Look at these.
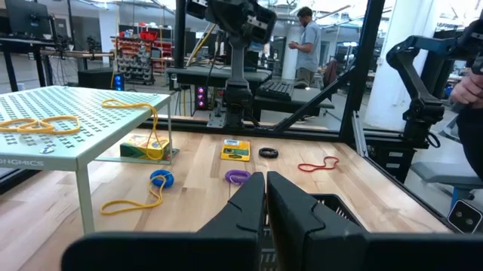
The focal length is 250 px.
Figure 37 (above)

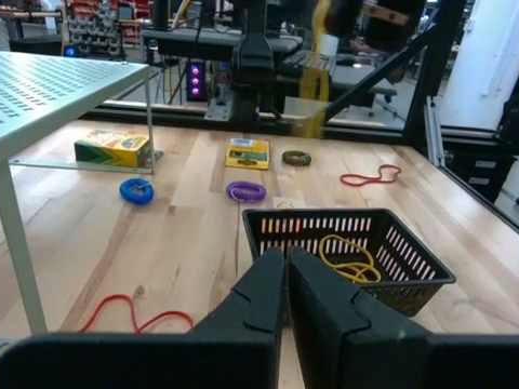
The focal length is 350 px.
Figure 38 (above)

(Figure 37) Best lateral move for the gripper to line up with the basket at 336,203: right.
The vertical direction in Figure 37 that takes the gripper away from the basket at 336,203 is up.
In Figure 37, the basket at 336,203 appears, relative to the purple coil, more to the right.
